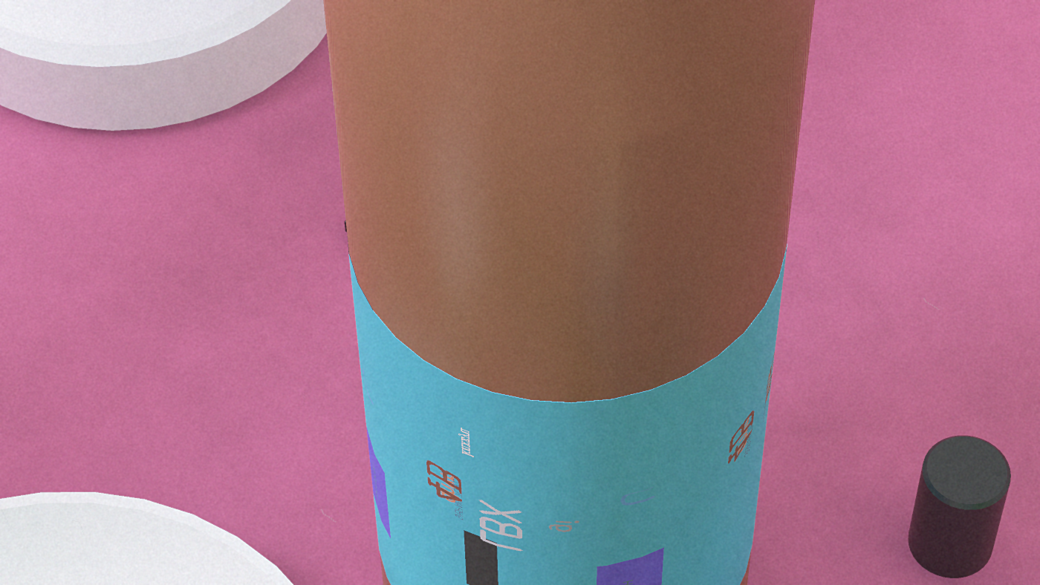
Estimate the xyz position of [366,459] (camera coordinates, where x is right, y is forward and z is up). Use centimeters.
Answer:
(-3.9, 68.9, -4.3)

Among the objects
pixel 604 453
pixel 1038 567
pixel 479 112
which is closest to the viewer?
pixel 479 112

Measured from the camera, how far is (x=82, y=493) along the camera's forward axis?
2.120ft

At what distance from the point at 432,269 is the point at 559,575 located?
0.101 m

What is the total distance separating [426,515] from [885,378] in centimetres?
17.8

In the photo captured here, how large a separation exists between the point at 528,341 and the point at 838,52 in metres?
0.296

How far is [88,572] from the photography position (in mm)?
651

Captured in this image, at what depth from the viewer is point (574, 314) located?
48.9 centimetres

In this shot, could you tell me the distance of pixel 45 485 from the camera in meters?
0.685

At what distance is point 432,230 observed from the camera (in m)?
0.481

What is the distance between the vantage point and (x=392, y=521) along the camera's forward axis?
59.0 cm

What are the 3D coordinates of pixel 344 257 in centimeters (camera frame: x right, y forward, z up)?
(-4.7, 72.7, 0.9)

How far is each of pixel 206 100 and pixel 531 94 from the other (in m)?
0.314

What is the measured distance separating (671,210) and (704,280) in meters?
0.027

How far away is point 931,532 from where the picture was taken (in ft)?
2.144

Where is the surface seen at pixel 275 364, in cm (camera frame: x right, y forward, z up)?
(-6.4, 70.6, -1.9)

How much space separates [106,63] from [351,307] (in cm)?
9.4

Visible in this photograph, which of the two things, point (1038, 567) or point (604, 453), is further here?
point (1038, 567)

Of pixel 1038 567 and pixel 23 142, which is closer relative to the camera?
pixel 1038 567

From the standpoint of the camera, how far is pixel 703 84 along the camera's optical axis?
0.451m

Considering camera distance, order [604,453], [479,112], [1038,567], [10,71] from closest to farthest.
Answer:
1. [479,112]
2. [604,453]
3. [1038,567]
4. [10,71]

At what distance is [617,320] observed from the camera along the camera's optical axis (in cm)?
49.2
